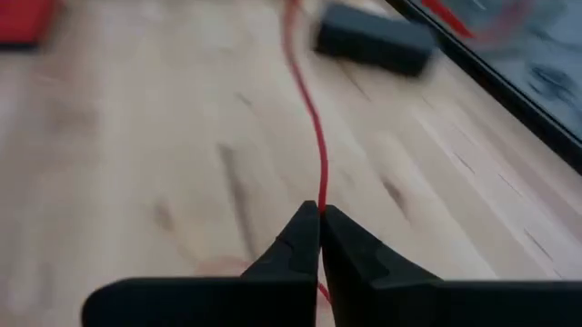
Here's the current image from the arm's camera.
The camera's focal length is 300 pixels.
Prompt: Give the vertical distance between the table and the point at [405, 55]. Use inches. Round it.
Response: 1 in

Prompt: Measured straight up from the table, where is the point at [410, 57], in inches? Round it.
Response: 1 in

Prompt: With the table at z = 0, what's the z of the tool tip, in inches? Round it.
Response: 4 in

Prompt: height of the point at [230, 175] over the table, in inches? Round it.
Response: 0 in

